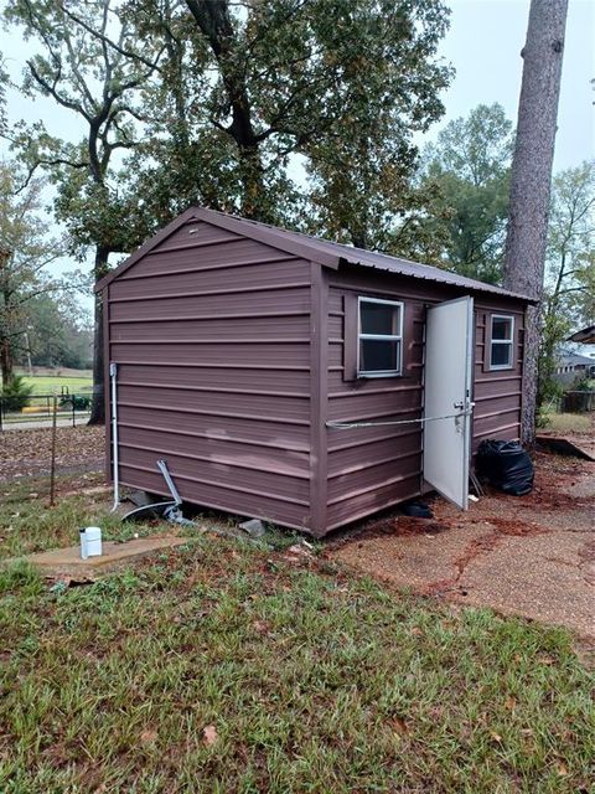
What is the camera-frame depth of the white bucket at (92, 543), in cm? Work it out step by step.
Opposite edges: (91, 526), (91, 558)
Actual span across the view ≈ 20.4 cm
Apparent span = 558 − 526 = 32 px
Focal length ≈ 520 px
Distance = focal length × actual span / apparent span = 520 × 20.4 / 32 = 331.5 cm
